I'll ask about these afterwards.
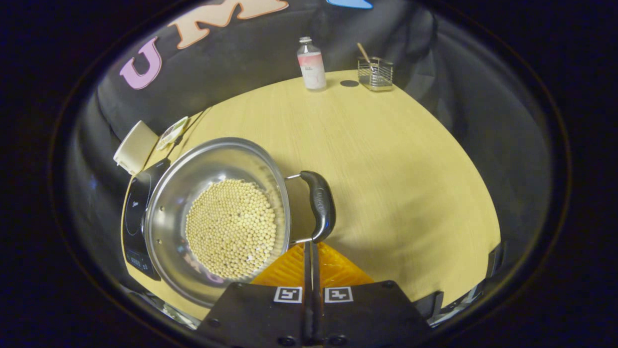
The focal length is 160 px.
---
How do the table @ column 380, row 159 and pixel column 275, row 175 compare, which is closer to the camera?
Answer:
pixel column 275, row 175
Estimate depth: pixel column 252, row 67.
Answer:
~41.5 centimeters
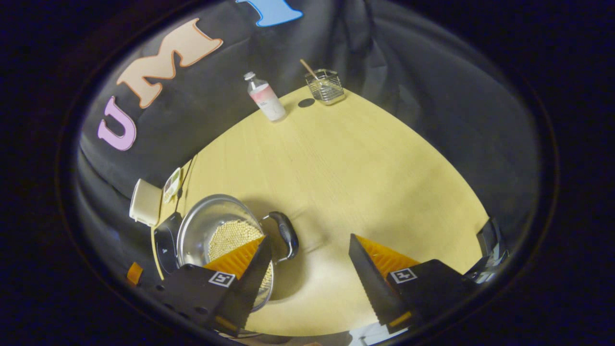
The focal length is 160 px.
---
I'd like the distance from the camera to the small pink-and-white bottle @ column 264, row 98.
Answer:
~35.0 centimeters
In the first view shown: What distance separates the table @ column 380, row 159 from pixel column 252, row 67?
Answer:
~53.4 centimeters
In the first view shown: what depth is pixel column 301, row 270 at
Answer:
~9.0 centimeters
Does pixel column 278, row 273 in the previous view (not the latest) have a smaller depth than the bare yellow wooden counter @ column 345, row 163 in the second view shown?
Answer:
yes
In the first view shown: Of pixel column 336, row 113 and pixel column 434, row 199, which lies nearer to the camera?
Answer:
pixel column 434, row 199
